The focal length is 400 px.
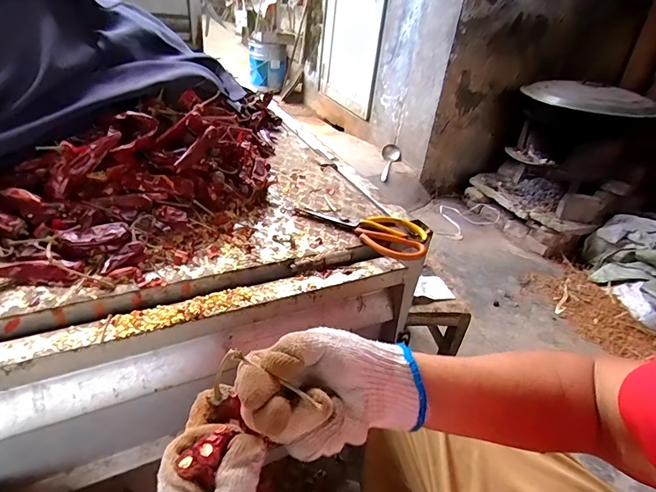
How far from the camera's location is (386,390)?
1.038 ft

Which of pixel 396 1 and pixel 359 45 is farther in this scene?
pixel 359 45

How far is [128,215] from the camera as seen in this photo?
0.51 meters

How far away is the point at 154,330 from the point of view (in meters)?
0.42

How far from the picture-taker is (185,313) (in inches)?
17.25

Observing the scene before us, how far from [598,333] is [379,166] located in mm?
1326

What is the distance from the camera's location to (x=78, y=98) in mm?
552

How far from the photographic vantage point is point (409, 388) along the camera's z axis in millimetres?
323

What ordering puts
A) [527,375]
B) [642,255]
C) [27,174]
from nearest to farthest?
[527,375] → [27,174] → [642,255]

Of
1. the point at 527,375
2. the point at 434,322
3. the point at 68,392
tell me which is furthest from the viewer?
the point at 434,322

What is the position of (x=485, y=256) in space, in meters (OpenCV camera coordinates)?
(0.702, 0.047, 1.805)

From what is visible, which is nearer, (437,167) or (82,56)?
(82,56)

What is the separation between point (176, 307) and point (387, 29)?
2007mm

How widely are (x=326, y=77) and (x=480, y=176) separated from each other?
1.23 m

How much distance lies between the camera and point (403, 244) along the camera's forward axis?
60.8 centimetres

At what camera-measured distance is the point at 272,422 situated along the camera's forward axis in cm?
26.6

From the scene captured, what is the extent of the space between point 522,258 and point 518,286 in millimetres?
233

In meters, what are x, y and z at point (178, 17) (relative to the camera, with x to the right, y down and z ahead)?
(-0.516, -0.792, 1.400)

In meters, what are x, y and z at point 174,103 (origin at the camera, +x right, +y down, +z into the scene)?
(-0.242, -0.224, 0.637)

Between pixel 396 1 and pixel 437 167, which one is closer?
pixel 396 1

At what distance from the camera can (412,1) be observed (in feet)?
5.77

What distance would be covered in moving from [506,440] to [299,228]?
1.240ft

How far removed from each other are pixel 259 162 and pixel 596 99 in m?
1.59
